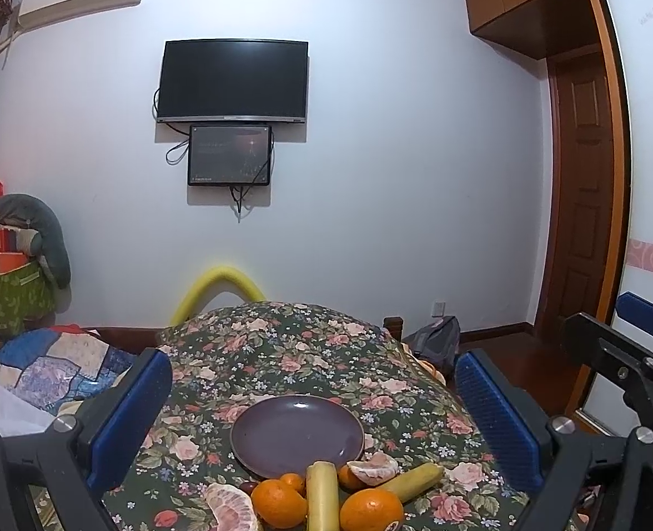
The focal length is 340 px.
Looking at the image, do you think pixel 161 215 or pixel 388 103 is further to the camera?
pixel 388 103

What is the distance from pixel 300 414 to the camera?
1.722 feet

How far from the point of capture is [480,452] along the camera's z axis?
442mm

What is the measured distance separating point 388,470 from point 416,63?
78.42 inches

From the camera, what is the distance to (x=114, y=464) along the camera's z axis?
65 mm

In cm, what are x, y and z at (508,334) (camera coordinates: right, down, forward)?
(137.8, 52.9, 228.5)

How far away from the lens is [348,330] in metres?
0.91

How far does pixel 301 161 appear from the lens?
1.67 meters

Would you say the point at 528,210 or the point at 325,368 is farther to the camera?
the point at 528,210

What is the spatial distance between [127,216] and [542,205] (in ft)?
8.71

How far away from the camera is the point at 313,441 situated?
46.6 centimetres

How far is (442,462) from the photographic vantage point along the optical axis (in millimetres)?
432

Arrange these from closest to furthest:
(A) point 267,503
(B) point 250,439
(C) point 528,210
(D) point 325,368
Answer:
(A) point 267,503 < (B) point 250,439 < (D) point 325,368 < (C) point 528,210

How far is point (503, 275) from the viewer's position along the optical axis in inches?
84.45

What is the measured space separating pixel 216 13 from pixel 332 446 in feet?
6.38

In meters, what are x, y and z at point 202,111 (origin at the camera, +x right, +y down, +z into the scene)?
(-0.581, -0.727, 1.425)

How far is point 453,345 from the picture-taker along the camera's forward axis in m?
1.71

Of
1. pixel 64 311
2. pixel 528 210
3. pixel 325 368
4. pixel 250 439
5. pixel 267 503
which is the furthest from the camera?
pixel 528 210

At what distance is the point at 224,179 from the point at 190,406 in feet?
3.95

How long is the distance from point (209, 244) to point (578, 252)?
7.414ft

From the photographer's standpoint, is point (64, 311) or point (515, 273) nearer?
point (64, 311)

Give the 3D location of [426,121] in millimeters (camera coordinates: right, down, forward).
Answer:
(579, -814, 1775)

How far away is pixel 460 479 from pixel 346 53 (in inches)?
74.07
